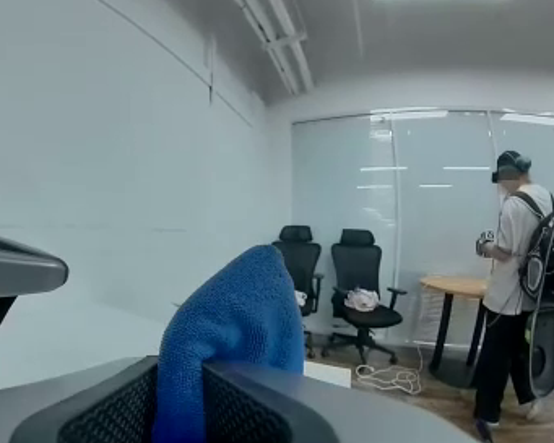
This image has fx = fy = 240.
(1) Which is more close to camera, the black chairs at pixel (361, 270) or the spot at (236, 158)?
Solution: the spot at (236, 158)
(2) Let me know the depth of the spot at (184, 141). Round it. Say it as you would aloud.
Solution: four feet
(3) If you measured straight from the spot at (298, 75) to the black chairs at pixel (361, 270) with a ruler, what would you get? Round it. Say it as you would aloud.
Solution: seven feet
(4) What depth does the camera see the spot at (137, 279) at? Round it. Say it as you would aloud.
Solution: three feet
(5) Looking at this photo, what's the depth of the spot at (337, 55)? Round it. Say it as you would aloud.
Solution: nine feet
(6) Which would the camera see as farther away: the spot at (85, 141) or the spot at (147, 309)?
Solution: the spot at (147, 309)
